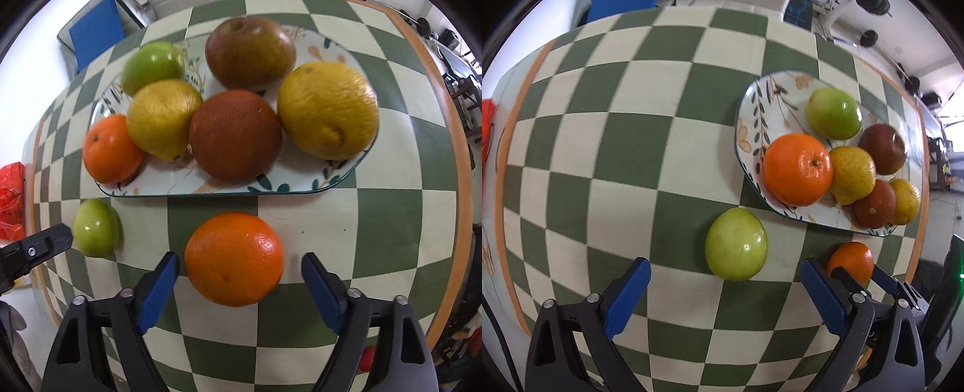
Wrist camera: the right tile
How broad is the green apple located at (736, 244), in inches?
2.0 inches

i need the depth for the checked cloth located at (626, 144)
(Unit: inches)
6.4 inches

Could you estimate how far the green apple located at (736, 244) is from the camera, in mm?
134 millimeters

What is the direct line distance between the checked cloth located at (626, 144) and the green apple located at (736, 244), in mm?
145 millimeters

